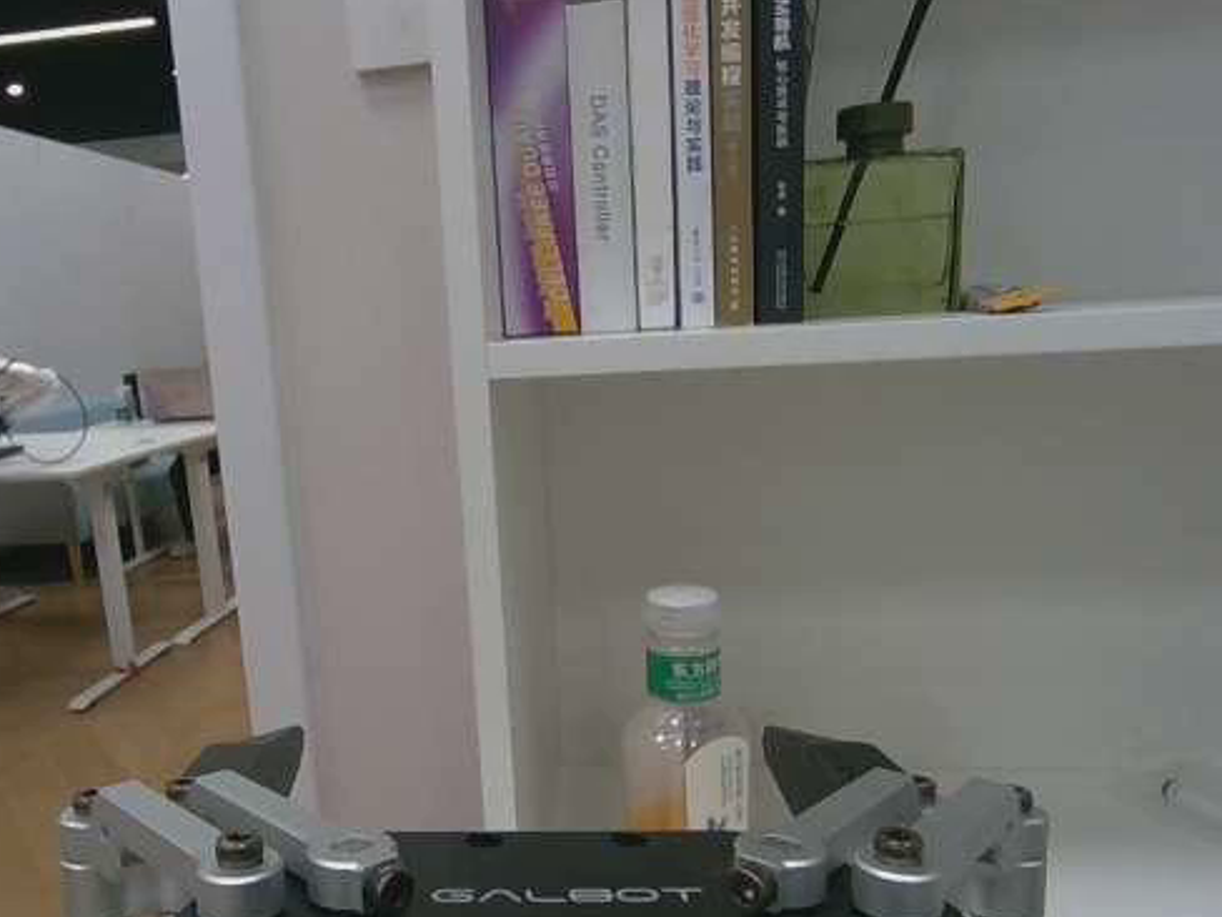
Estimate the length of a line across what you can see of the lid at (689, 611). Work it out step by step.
Actual size ~ 4.0 cm
Edges: (644, 611), (719, 611)
Apparent size = 719 - 644 = 75 px
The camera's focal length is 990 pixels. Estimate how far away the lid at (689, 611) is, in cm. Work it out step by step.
Distance = focal length * actual size / apparent size = 990 * 4.0 / 75 = 52.8 cm
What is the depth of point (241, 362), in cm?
77.3
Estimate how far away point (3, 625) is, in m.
3.839
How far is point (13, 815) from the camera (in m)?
2.357
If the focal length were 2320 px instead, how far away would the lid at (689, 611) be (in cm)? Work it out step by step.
Distance = focal length * actual size / apparent size = 2320 * 4.0 / 75 = 123.7 cm
